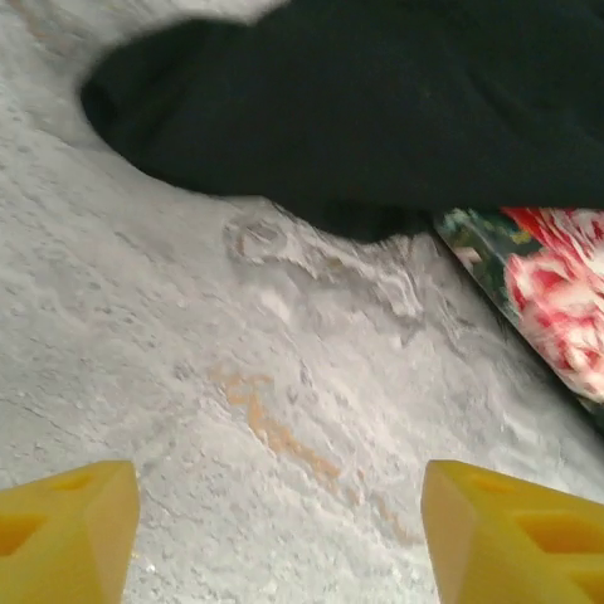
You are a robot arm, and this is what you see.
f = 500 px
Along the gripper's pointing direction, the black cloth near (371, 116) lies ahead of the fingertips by 15.9 cm.
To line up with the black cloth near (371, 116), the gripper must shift right.
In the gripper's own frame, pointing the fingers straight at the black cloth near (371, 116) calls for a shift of 4.0 cm to the right and 5.3 cm up.
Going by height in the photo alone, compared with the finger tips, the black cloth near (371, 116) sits higher.
